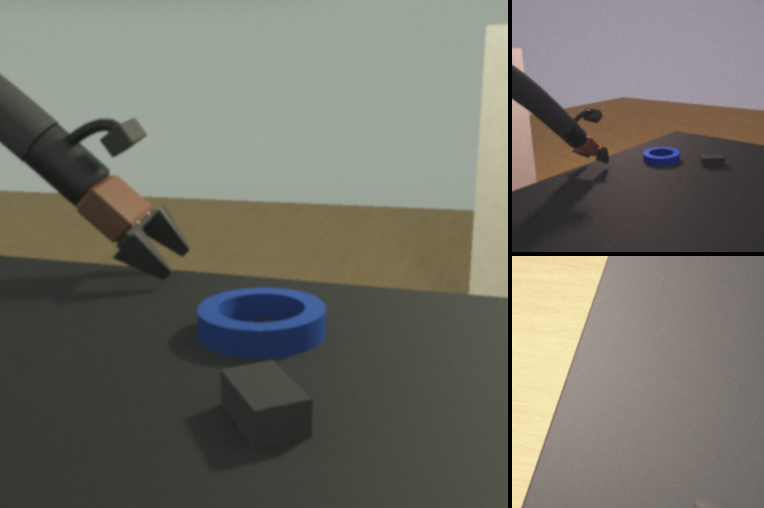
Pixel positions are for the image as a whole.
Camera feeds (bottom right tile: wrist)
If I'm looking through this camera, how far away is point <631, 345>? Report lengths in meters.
0.196 metres

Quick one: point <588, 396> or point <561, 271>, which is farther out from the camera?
Point <561, 271>

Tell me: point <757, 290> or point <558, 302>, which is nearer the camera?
Point <757, 290>

